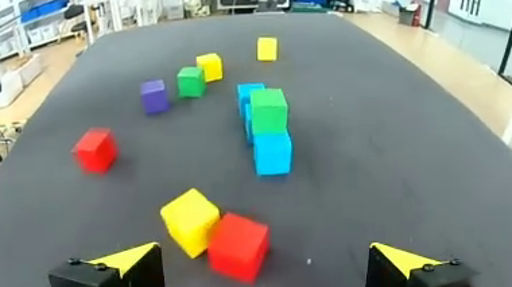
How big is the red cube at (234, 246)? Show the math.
Actual span ≈ 3.3 cm
Edge pixels: (212, 238), (263, 257)
Apparent span = sqrt((263 - 212)^2 + (257 - 238)^2) = 54 px
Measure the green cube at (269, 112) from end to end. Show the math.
Actual span ≈ 3.8 cm
Edge pixels: (269, 89), (269, 132)
Apparent span = 132 - 89 = 43 px
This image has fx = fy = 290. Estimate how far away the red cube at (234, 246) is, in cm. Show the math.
Depth = focal length * actual span / apparent span = 290 * 3.3 / 54 = 17.7 cm
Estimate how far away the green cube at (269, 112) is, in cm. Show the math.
Depth = focal length * actual span / apparent span = 290 * 3.8 / 43 = 25.6 cm
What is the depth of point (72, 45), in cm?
308.6
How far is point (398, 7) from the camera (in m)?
4.001
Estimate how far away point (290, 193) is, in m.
0.238
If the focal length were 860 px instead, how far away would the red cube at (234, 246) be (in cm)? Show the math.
Depth = focal length * actual span / apparent span = 860 * 3.3 / 54 = 52.6 cm
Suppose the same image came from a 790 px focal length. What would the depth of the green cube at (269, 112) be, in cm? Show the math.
Depth = focal length * actual span / apparent span = 790 * 3.8 / 43 = 69.8 cm
